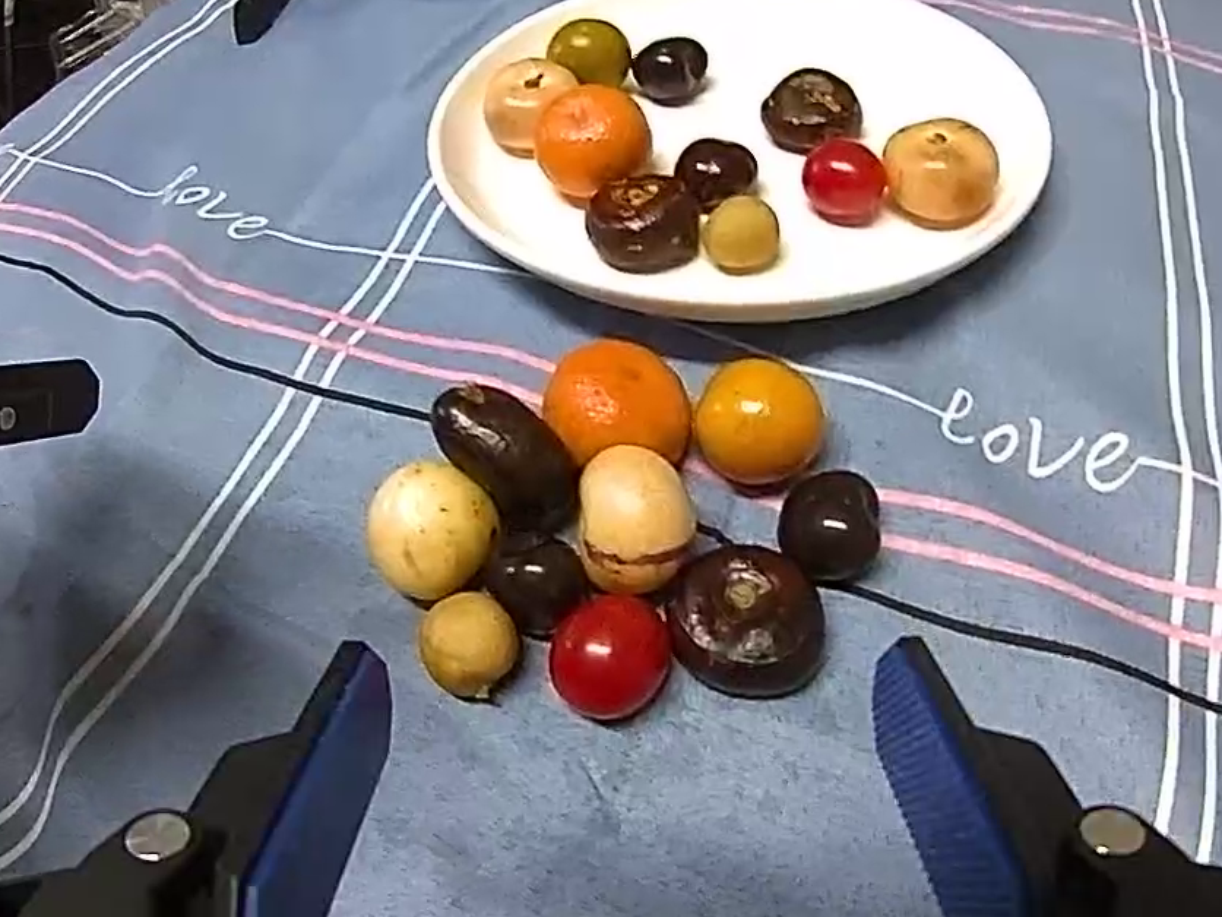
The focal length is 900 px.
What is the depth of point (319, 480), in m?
0.293
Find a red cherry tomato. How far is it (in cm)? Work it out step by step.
Position in the image: (613, 655)
Opposite edges: (610, 595), (610, 720)
Size in the image = 720 - 595 = 125 px
Physical size ≈ 3.2 cm
Distance = focal length * physical size / size in the image = 900 * 3.2 / 125 = 23.0 cm
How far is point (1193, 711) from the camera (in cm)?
20.2
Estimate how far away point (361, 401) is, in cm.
31.0
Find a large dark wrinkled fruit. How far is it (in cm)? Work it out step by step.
Position in the image: (741, 609)
Opposite edges: (667, 621), (823, 621)
Size in the image = 823 - 667 = 156 px
Physical size ≈ 4.1 cm
Distance = focal length * physical size / size in the image = 900 * 4.1 / 156 = 23.7 cm
